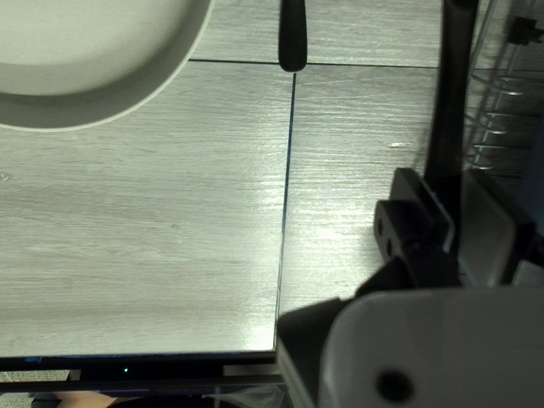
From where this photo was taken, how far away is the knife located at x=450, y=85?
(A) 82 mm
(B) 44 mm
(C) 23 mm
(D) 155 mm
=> (D) 155 mm
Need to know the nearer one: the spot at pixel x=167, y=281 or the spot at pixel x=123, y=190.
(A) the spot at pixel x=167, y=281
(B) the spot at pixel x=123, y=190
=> (B) the spot at pixel x=123, y=190
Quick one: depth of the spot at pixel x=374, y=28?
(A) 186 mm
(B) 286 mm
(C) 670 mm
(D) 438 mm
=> (B) 286 mm
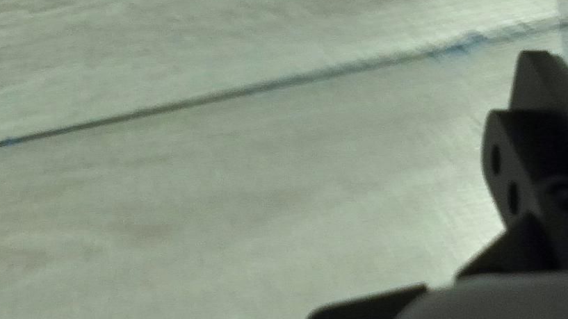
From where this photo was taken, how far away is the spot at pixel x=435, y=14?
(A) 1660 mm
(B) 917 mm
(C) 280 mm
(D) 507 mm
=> (C) 280 mm
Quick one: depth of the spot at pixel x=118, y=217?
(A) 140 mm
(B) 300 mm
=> (B) 300 mm
